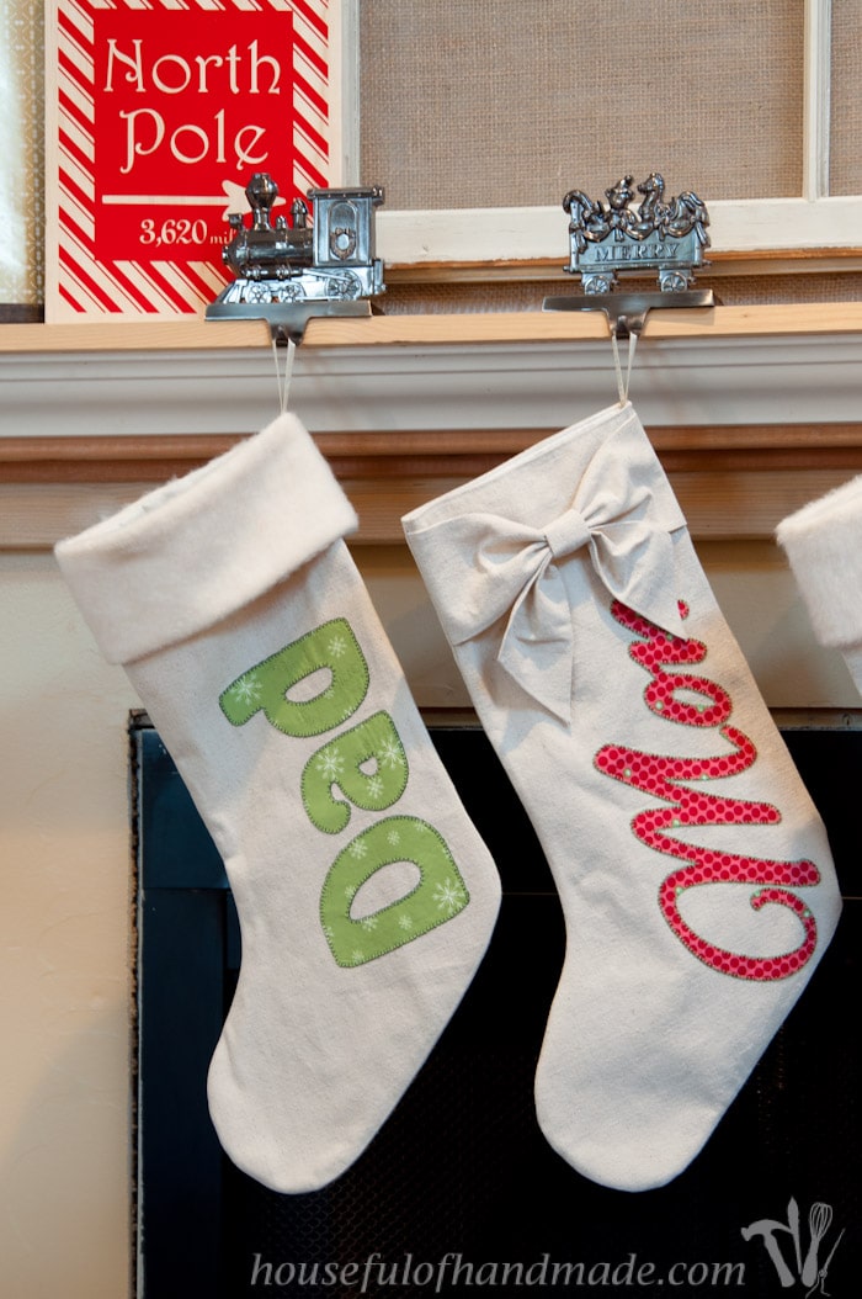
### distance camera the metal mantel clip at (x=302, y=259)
1.25 m

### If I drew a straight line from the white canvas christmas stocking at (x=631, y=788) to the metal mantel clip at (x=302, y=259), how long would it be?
0.40 m

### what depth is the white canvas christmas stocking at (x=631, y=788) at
1.20 m

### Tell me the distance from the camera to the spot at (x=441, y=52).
1.35 m

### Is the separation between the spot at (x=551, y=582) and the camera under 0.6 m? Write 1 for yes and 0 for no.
0

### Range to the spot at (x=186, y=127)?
1.34 m

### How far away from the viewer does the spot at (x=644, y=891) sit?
1.19 m

